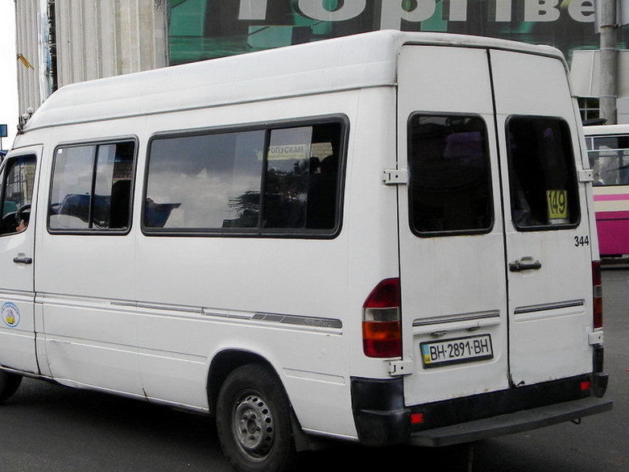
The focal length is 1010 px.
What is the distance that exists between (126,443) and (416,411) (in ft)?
8.55

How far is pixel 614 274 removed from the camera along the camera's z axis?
64.8 ft

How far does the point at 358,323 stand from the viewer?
17.6ft

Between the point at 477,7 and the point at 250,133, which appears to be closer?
the point at 250,133

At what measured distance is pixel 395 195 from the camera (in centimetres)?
539

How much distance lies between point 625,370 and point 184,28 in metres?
26.1

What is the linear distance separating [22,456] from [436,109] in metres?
3.60

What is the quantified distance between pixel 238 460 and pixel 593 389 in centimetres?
224

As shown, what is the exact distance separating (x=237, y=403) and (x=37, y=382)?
3997 mm

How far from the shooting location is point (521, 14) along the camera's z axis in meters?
34.7

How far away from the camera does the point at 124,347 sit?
6.89 metres

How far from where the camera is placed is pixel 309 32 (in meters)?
33.6

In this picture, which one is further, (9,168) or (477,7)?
(477,7)

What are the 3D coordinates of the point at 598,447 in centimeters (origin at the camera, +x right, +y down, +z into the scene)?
(193, 143, 688)

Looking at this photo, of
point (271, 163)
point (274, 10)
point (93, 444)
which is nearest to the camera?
point (271, 163)

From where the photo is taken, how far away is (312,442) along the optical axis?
19.0 ft

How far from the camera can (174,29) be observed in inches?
1311

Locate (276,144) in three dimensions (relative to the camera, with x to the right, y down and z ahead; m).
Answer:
(-0.23, -0.54, 5.99)

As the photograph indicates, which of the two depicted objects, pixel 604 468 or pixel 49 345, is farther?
pixel 49 345

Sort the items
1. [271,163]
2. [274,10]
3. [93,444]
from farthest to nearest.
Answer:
[274,10] > [93,444] > [271,163]

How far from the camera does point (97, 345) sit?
711cm

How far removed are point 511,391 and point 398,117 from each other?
5.71 feet

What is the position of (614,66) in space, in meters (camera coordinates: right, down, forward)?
(5.12, -2.90, 17.34)
